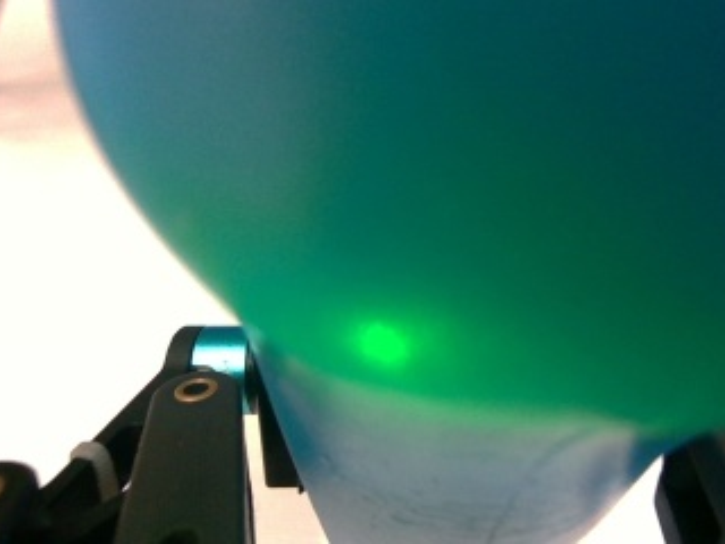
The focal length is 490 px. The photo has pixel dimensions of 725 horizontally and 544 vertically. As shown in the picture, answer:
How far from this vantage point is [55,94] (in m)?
0.367

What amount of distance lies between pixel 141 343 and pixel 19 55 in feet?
1.011

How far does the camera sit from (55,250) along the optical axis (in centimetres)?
27.7

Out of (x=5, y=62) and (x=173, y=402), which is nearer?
(x=173, y=402)

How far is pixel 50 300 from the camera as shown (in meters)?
0.256

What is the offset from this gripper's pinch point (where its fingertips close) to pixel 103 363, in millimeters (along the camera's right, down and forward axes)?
(-134, 35, 122)

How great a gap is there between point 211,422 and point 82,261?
0.248 m

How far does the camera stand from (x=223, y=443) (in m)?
0.061

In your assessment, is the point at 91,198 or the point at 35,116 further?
the point at 35,116

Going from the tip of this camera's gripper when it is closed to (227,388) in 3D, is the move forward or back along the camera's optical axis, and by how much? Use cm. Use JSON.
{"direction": "back", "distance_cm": 4.1}

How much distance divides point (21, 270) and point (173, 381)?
0.250 meters

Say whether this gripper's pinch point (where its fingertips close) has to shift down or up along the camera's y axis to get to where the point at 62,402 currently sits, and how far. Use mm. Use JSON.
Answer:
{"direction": "down", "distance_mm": 50}

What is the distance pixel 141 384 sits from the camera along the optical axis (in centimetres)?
22.8

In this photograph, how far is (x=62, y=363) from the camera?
0.234 metres

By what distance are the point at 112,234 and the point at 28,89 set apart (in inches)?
7.05

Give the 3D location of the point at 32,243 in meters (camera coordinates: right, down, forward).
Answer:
(-0.185, -0.016, 0.280)

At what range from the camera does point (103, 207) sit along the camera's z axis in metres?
0.297

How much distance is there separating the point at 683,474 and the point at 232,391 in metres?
0.061

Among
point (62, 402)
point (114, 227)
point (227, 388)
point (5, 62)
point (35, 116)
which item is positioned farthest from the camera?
point (5, 62)

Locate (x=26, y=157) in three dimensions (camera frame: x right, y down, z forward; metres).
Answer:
(-0.219, -0.075, 0.325)

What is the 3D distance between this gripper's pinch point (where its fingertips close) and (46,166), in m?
0.308

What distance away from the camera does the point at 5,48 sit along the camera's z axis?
1.322 feet

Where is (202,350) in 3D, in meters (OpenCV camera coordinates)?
(-0.027, 0.013, 0.084)

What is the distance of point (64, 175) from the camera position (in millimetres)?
314

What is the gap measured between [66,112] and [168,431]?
0.370m

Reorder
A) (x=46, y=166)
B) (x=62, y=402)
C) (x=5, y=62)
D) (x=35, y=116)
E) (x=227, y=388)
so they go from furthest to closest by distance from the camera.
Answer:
(x=5, y=62)
(x=35, y=116)
(x=46, y=166)
(x=62, y=402)
(x=227, y=388)

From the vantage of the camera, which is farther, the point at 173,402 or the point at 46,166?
the point at 46,166
